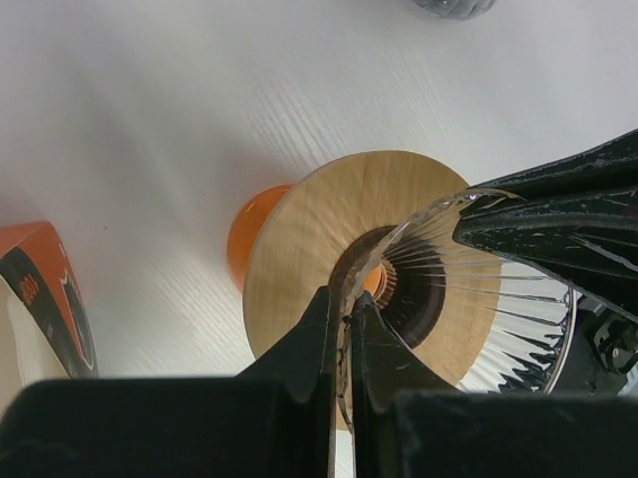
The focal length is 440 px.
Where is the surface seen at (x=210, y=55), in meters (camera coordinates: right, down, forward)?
(-0.064, -0.108, 0.264)

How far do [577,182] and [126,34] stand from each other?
0.239 m

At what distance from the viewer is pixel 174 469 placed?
30 mm

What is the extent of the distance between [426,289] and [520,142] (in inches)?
9.59

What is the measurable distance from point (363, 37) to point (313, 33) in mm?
36

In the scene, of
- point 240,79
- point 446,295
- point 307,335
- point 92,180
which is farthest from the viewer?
point 240,79

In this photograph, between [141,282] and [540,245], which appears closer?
[540,245]

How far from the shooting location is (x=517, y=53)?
352 millimetres

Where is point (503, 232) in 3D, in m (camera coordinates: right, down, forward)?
(0.056, -0.002, 0.131)

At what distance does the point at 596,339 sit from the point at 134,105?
1.561 ft

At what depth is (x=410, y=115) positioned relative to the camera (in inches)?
12.71

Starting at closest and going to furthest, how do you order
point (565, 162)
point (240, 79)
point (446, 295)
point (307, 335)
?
point (307, 335)
point (565, 162)
point (446, 295)
point (240, 79)

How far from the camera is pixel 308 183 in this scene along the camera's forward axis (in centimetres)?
15.7

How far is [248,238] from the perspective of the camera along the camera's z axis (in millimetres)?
284

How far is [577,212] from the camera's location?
115 millimetres

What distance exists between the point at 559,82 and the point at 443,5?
0.145 meters

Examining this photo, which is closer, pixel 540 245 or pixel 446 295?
pixel 540 245

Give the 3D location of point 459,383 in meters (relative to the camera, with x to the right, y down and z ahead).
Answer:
(0.060, 0.062, 0.184)

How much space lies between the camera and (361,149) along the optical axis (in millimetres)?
312

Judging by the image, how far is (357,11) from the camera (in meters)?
0.295

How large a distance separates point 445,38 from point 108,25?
0.741 feet

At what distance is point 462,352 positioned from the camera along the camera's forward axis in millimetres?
185

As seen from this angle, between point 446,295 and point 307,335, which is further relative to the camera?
point 446,295
